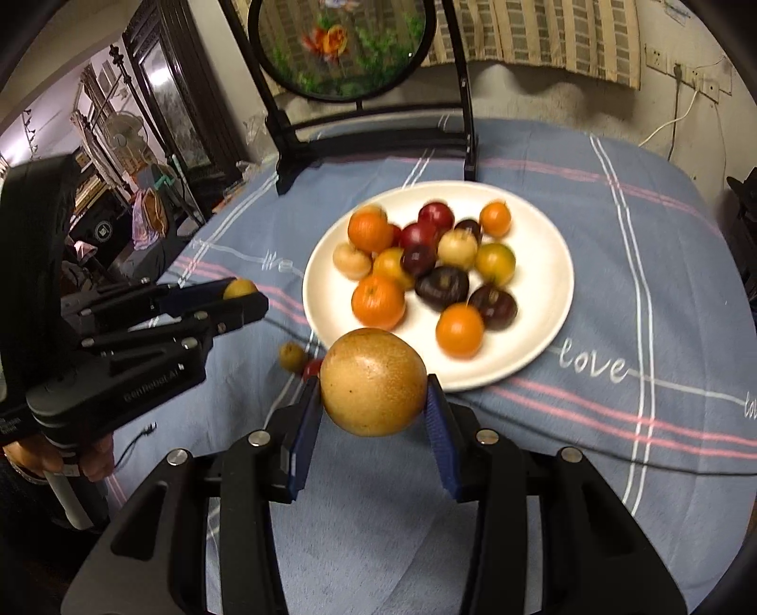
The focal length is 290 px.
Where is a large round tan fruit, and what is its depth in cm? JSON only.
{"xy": [374, 379], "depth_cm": 10.2}
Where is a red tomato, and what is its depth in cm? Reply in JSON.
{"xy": [435, 212], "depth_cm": 28.6}
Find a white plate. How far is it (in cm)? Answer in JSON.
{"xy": [540, 287], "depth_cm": 23.1}
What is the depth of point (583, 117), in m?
0.64
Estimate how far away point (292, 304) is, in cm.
31.1
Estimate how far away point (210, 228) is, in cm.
47.0
